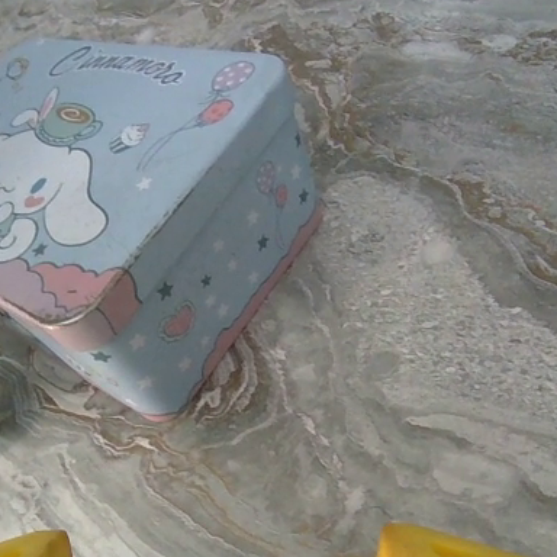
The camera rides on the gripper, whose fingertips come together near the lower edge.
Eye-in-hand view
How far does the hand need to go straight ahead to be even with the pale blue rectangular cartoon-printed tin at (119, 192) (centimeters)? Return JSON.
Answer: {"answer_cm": 12.8}
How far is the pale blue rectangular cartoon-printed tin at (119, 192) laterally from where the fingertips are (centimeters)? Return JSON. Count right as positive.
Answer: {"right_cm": -3.5}
